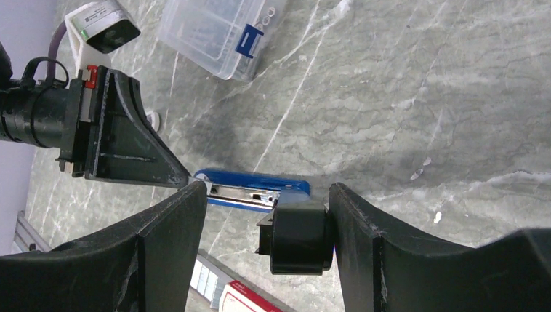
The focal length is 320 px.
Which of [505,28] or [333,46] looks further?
[333,46]

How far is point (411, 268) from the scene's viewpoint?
0.06m

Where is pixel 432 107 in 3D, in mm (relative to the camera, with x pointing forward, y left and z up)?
(221, -112, 35)

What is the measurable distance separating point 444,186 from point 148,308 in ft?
0.65

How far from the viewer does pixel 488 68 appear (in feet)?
0.66

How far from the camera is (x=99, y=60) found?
0.29 meters

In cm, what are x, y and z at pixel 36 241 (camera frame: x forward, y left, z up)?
(67.3, 50.7, -18.0)

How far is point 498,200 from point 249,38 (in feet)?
0.75

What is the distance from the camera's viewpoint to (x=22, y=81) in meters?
0.27

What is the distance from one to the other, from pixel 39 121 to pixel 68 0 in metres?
0.55

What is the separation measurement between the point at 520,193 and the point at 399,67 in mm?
116

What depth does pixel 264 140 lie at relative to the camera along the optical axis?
0.31 meters

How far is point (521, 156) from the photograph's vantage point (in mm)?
189

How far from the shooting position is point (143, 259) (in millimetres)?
82

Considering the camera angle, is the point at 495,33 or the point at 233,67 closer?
the point at 495,33

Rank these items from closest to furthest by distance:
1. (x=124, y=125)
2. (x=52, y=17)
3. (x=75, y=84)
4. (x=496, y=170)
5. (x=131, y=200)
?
(x=496, y=170)
(x=75, y=84)
(x=124, y=125)
(x=131, y=200)
(x=52, y=17)

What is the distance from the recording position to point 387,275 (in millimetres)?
71

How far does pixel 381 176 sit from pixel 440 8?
0.422ft

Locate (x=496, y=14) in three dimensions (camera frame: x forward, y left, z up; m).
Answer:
(0.200, -0.144, 0.092)

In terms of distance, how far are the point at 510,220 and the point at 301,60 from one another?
0.664 ft

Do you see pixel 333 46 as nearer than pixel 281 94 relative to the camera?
Yes

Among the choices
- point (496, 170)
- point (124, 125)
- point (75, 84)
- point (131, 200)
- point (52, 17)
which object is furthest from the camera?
point (52, 17)

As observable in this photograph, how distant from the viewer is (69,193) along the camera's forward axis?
0.60 m
